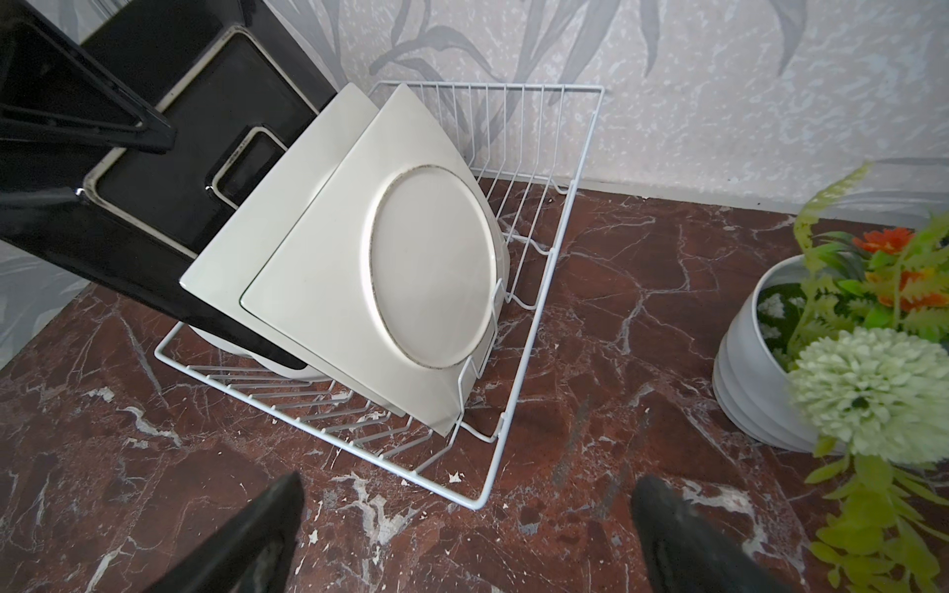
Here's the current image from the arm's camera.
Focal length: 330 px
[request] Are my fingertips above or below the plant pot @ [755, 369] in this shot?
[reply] below
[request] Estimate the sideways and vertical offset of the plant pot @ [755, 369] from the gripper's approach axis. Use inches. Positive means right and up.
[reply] [8.3, -2.4]
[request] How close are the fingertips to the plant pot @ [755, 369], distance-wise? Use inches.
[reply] 10.0
